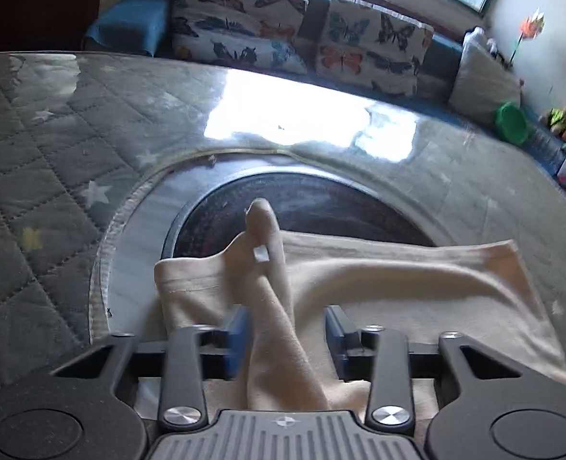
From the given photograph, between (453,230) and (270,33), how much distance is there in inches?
56.62

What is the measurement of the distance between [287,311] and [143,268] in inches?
3.39

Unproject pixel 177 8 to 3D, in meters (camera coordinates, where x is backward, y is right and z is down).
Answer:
(-1.277, -0.457, -0.949)

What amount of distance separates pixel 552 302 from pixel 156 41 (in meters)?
1.289

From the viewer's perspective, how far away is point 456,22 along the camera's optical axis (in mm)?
2351

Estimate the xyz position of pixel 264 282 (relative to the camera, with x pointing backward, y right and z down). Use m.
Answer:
(-0.182, -0.010, 0.027)

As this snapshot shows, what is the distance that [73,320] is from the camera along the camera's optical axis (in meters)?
0.156

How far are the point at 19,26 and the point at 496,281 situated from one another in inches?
92.11

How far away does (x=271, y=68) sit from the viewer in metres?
1.387

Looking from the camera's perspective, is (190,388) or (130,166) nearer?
(190,388)

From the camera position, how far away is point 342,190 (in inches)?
12.37

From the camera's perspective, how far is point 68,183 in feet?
0.722

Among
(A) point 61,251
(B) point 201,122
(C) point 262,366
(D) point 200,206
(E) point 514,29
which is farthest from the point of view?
(E) point 514,29

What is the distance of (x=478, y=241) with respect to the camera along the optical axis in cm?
32.5

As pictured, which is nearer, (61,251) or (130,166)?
(61,251)

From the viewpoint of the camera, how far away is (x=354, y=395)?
160 mm

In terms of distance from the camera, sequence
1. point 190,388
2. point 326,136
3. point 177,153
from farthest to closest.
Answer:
point 326,136, point 177,153, point 190,388

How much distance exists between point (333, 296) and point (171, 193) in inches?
5.22

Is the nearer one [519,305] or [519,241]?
[519,305]

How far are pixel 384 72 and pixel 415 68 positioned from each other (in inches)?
8.54

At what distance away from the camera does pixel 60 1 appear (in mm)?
1340

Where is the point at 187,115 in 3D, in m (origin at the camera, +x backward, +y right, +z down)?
(-0.327, -0.093, -0.111)

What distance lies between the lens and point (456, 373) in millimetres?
71
